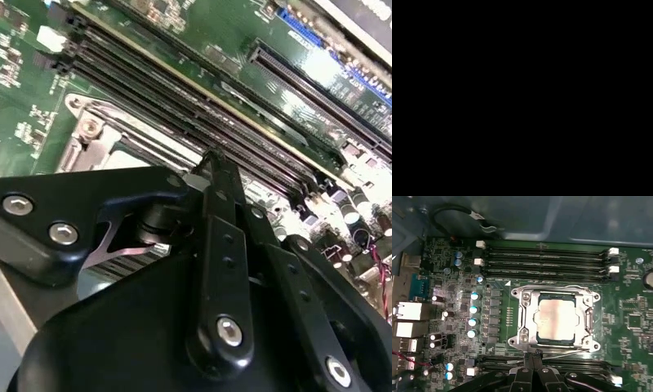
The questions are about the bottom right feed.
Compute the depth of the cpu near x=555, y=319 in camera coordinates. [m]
Roughly 0.177m from the viewpoint.
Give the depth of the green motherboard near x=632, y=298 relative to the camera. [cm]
18.8cm from the camera.
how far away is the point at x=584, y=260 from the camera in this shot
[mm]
I'd say 190mm.
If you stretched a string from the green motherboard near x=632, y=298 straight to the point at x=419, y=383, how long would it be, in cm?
It comes to 26.1cm.
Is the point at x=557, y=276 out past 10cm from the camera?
yes
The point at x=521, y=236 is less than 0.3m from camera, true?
yes
